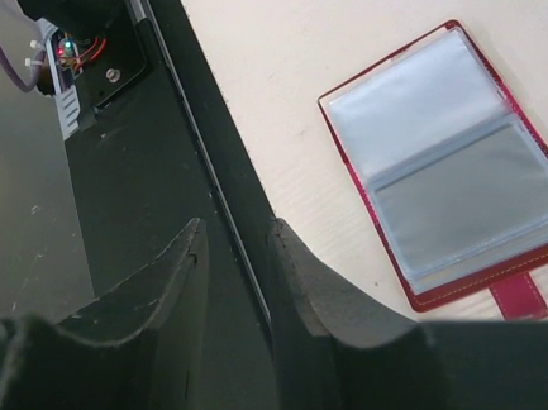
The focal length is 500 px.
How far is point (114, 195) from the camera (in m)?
0.420
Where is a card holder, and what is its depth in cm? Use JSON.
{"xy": [470, 198], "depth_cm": 27.3}
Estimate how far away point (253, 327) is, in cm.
32.5
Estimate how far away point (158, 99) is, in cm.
43.1
